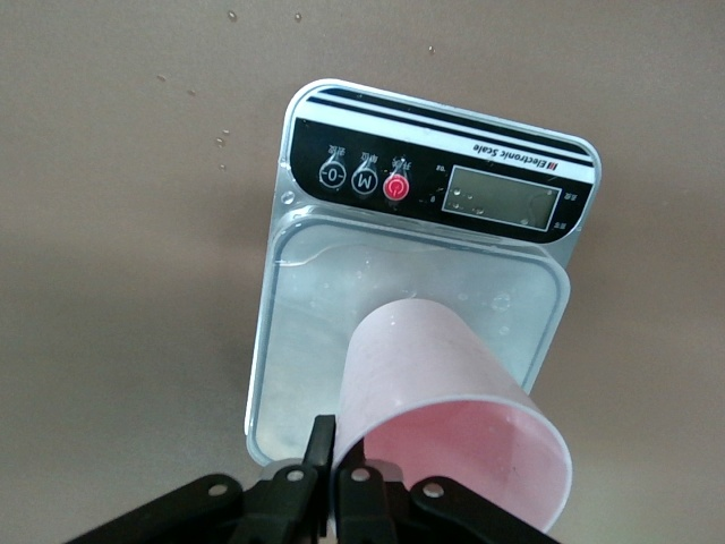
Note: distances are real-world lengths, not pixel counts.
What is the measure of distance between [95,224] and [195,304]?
6.2 centimetres

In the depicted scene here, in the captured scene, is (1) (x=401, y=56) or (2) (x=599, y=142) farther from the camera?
(2) (x=599, y=142)

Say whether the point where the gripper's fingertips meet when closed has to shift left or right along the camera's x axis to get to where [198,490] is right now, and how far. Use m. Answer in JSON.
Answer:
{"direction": "left", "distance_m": 0.031}

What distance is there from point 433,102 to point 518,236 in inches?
2.97

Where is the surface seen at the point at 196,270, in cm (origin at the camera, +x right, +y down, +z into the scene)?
(-8.9, -0.4, 23.1)

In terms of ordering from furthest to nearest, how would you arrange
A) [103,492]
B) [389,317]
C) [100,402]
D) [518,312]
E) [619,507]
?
[619,507], [103,492], [100,402], [518,312], [389,317]

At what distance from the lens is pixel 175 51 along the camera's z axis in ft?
0.62

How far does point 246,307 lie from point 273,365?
0.04 metres

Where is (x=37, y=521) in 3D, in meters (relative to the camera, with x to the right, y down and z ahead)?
(-0.221, 0.165, 0.294)

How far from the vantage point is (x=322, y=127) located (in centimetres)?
18.7

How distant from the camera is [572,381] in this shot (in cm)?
28.0

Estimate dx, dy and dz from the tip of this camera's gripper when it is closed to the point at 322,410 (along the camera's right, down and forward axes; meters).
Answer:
(-0.013, 0.009, 0.068)

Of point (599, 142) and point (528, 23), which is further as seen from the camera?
point (599, 142)

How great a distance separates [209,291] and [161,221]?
44 mm

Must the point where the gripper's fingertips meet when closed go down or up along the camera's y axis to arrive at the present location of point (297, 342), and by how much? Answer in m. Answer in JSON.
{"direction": "up", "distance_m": 0.030}

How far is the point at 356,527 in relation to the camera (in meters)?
0.09

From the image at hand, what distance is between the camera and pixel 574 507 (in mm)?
329

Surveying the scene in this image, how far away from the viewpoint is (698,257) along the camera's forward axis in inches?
9.85

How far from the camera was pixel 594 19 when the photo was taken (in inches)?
7.75

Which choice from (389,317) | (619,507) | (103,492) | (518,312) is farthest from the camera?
(619,507)

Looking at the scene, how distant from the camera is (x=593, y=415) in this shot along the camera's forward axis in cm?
29.3

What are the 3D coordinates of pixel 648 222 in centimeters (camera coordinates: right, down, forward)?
(15.5, -3.0, 23.9)

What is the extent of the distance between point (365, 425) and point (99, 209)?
0.17 m

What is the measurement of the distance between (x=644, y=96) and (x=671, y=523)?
1.084ft

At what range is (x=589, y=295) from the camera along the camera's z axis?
0.26m

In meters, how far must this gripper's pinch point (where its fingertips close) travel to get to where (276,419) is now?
0.08

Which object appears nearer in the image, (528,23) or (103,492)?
(528,23)
